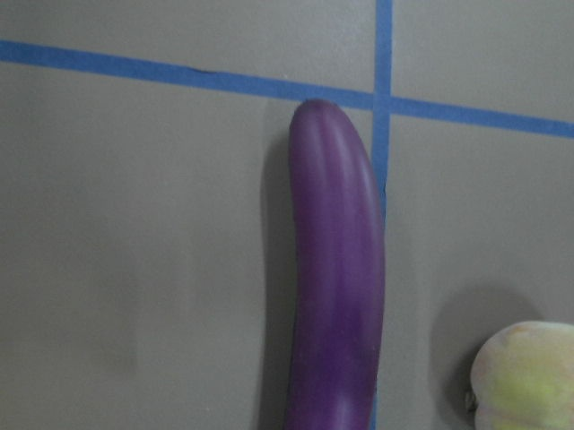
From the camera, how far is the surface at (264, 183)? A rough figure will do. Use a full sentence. In this image, the depth of the surface at (264, 183) is roughly 21 cm.
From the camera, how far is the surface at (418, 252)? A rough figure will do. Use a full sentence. In camera coordinates, the surface at (418, 252) has a depth of 22 cm.
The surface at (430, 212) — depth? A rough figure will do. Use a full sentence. The surface at (430, 212) has a depth from the camera of 23 cm.
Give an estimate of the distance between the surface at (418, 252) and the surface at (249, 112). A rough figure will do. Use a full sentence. A straight line from the surface at (418, 252) to the surface at (249, 112) would be 12 cm long.
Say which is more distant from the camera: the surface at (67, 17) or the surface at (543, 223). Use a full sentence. Of the surface at (67, 17) and the surface at (543, 223), the more remote from the camera is the surface at (543, 223).
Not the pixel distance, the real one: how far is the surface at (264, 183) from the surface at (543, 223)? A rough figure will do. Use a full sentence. In the real scene, the surface at (264, 183) and the surface at (543, 223) are separated by 17 cm, point to point.
